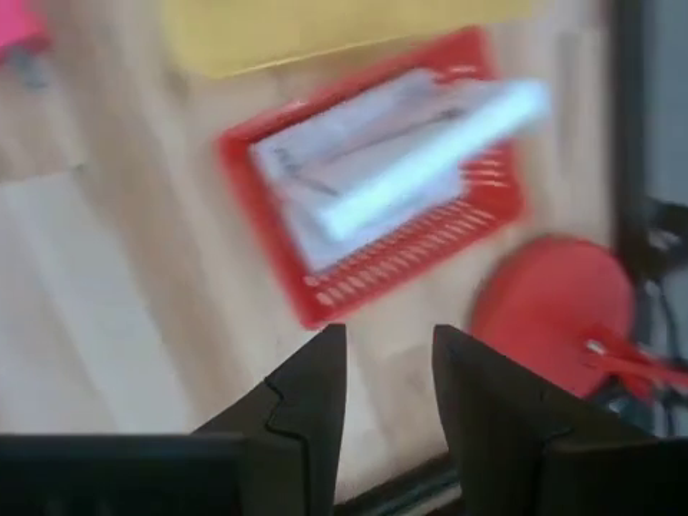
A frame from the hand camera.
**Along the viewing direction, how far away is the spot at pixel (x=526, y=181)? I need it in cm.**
34.8 cm

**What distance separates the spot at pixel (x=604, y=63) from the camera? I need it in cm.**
34.3 cm

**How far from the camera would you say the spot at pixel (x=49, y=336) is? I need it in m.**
0.265 m

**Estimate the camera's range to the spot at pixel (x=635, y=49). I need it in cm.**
33.5 cm

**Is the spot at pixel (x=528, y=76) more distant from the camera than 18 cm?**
Yes

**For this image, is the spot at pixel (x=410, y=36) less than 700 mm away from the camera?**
Yes

